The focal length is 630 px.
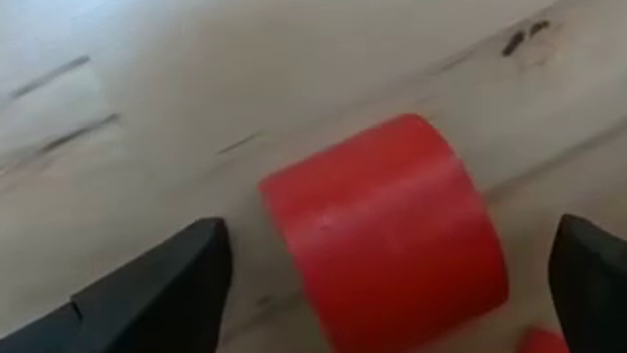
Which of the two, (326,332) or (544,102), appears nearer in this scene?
(326,332)

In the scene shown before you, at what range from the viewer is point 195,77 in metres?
0.100

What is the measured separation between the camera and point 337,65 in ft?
0.341

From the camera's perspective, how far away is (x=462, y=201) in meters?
0.092

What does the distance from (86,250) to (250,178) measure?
2.8cm

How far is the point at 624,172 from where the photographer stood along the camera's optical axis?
0.387 feet

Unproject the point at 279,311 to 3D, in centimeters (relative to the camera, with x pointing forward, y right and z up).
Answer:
(11.0, -0.6, -2.3)

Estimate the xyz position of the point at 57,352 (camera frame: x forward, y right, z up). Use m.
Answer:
(0.064, -0.025, -0.017)

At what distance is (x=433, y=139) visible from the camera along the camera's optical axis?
9.6cm

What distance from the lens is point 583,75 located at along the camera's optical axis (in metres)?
0.112

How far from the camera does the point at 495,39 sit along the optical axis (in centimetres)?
10.8

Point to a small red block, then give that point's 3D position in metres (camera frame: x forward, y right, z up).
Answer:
[382,240], at (0.090, 0.010, -0.009)

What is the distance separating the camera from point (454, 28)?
0.106m

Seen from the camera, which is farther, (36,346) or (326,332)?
(326,332)

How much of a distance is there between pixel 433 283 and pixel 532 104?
0.134 ft

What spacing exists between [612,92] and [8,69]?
0.338ft

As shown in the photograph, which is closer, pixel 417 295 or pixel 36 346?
pixel 36 346

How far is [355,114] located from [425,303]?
0.033m
